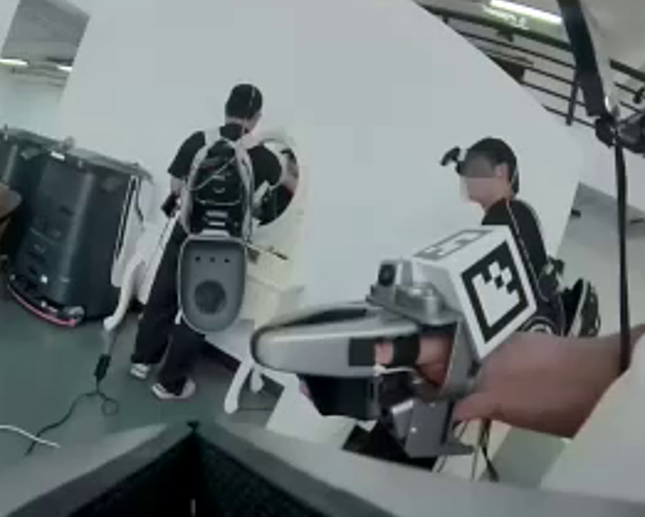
Which is nearer to the camera, would you say: point (458,392) or point (260,65)? Format: JSON

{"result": "point (458,392)"}

What's the depth of point (344,204) in this frame (feet)? No need to be exact. Format: JSON

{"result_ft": 8}

how far away is point (384,218) from the camera in this shot
Answer in feet. No need to be exact. Format: JSON

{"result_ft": 7}

